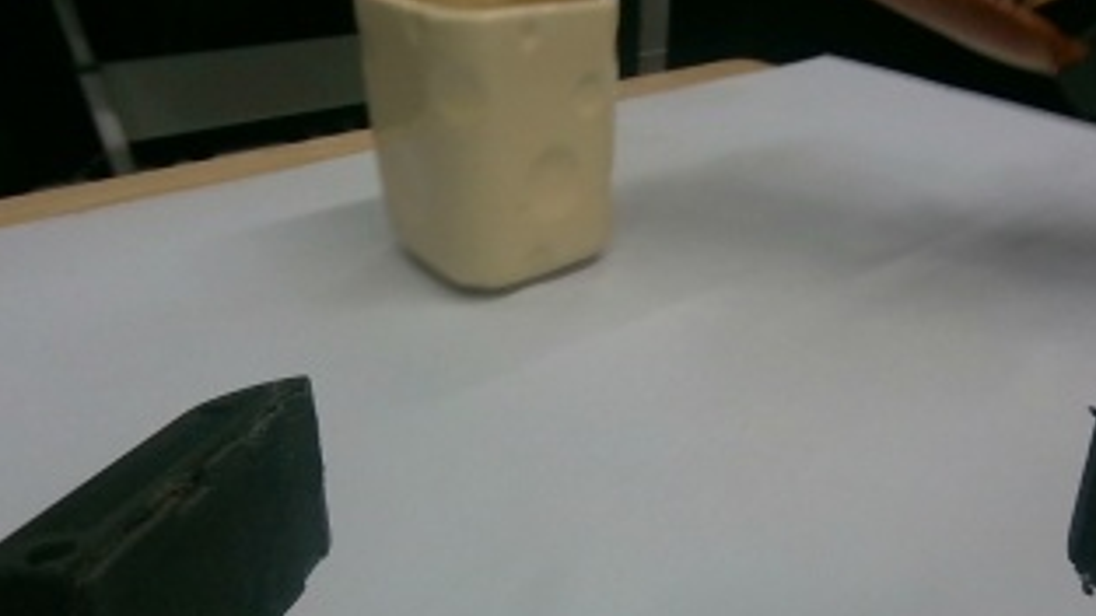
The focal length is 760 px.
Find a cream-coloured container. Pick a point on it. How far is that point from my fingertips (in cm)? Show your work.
Where the fingertips would meet: at (694, 395), depth ≈ 11.2 cm
Cream-coloured container: at (488, 40), depth ≈ 25.9 cm
Forward = object depth - fingertip depth = 25.9 - 11.2 = 14.7 cm
Right of the fingertips ≈ -5.7 cm
Down from the fingertips ≈ -11.9 cm
Total distance = sqrt(forward^2 + right^2 + down^2) = sqrt(14.7^2 + (-5.7)^2 + (-11.9)^2) = 19.8 cm
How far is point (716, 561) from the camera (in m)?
0.21
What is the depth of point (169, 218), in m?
0.37
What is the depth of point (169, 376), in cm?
26.8
